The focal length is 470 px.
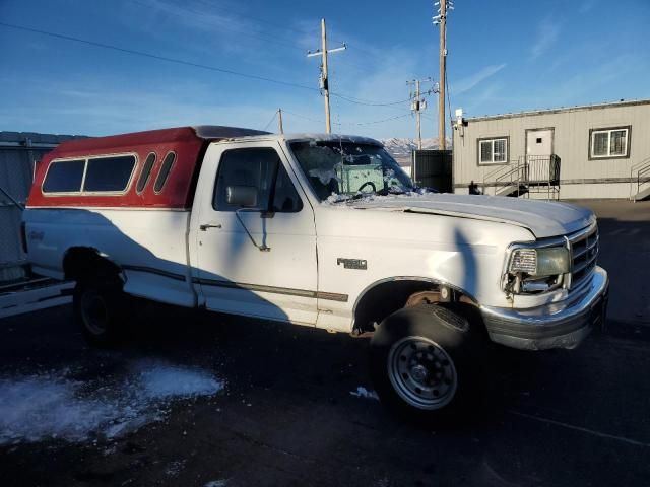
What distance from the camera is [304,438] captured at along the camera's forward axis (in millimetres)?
3275

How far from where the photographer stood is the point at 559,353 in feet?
15.0

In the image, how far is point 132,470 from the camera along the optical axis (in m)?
2.98

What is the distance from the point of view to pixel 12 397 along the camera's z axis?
4078 mm

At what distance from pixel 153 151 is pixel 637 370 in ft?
16.3

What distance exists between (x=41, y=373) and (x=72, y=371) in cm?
30

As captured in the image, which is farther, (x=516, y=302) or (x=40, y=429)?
(x=40, y=429)

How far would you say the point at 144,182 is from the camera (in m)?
4.73

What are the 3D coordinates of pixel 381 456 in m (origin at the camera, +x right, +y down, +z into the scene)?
(0.37, 1.38, 3.02)

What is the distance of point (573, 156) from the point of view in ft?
66.6

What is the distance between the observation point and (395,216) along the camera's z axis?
3307 millimetres

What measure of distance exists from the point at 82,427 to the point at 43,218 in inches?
124

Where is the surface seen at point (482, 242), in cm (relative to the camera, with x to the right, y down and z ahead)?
(101, 0, 297)

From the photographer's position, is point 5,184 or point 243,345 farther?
point 5,184

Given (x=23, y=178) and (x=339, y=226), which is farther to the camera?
(x=23, y=178)

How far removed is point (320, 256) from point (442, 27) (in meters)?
23.8

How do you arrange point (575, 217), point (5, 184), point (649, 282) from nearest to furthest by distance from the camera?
point (575, 217)
point (649, 282)
point (5, 184)

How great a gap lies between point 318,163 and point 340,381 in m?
1.94

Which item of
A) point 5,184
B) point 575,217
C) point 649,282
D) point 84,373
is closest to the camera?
point 575,217

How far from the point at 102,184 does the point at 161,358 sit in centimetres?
205

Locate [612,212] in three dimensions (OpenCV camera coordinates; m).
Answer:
(9.88, -1.06, 15.98)

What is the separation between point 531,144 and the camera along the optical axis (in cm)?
2102

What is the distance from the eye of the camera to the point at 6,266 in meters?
8.99
